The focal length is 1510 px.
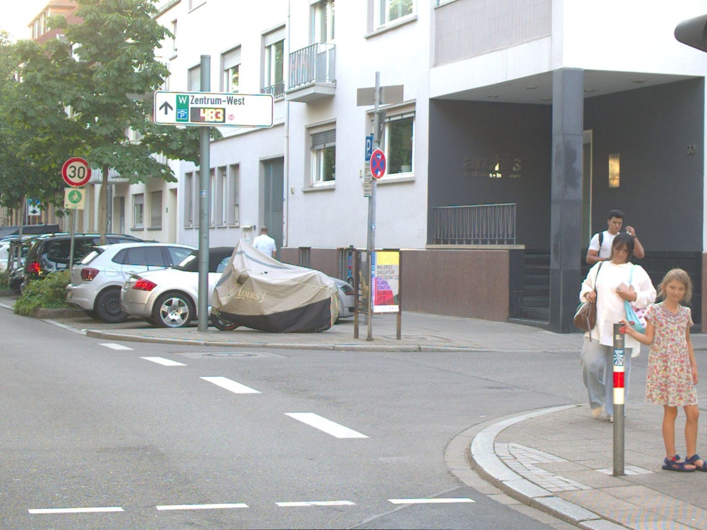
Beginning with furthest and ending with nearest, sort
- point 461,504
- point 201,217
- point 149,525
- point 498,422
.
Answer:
1. point 201,217
2. point 498,422
3. point 461,504
4. point 149,525

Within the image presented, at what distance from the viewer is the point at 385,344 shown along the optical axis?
67.6 feet

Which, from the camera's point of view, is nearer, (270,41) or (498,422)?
(498,422)

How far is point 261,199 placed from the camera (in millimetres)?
40559

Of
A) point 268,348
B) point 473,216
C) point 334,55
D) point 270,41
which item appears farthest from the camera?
point 270,41

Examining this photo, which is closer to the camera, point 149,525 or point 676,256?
point 149,525

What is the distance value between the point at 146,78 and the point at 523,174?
7.39 metres

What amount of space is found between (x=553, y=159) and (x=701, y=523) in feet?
68.9

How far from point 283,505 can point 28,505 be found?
143 cm

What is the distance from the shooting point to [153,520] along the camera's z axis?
7.99 meters

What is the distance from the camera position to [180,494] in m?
8.90

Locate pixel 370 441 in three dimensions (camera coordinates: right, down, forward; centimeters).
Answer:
(13, 129, 1113)

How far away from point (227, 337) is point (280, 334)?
1102 millimetres

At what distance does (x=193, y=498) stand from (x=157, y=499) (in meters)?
0.20

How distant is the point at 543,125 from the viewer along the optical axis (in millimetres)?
28835

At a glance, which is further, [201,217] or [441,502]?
[201,217]

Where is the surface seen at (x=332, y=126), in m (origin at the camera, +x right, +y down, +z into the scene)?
(-0.48, -3.14, 34.68)

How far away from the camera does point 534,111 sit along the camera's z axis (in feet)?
94.3

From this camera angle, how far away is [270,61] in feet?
130

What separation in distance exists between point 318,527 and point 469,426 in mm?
4225

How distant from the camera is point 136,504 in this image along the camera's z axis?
854 cm

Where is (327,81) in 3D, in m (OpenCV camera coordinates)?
(-0.60, -4.25, 35.18)

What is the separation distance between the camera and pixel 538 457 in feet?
33.8
